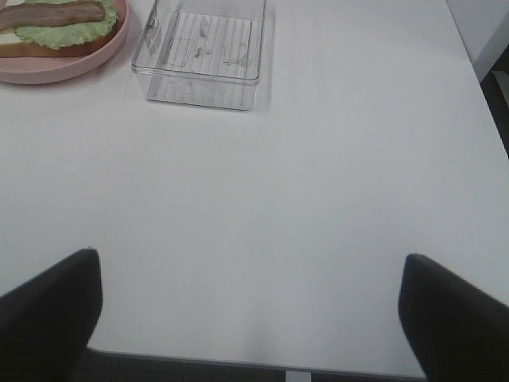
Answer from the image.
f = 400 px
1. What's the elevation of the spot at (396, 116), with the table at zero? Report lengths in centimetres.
0.0 centimetres
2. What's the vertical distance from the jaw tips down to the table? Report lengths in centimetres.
20.7 centimetres
